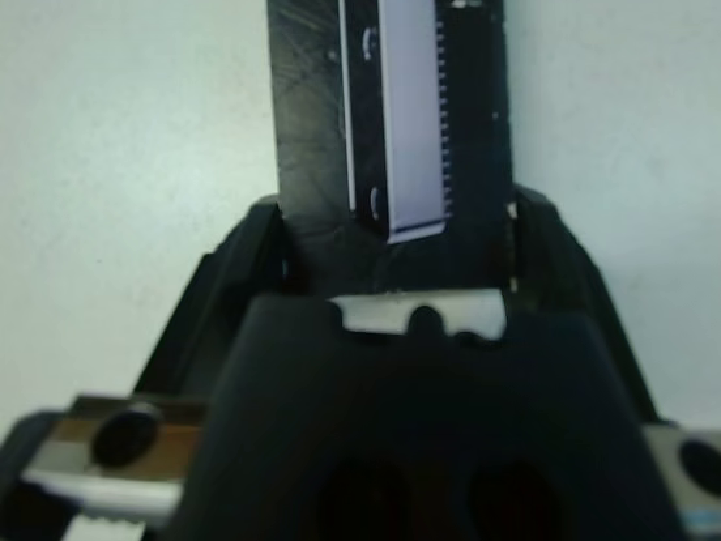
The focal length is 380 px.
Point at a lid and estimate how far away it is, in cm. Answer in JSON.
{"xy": [406, 76], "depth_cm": 9.4}
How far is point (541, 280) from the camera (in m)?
0.08
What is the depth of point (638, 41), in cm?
11.4
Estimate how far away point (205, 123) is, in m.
0.12
